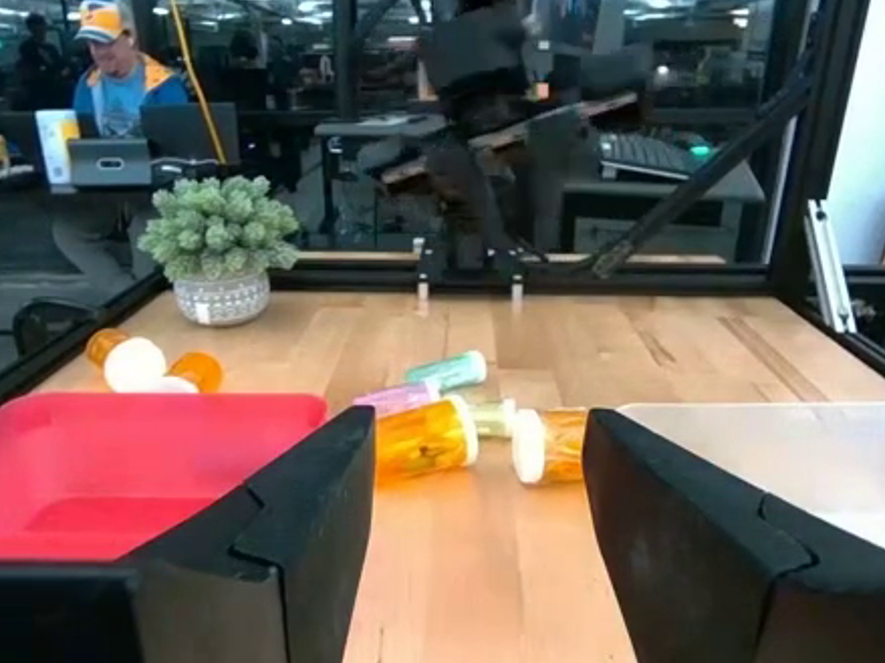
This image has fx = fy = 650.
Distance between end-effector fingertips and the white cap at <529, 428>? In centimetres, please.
Close to 30.5 centimetres.
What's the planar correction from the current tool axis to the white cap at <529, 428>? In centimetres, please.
The gripper should go 5.3 centimetres to the right and 14.2 centimetres down.
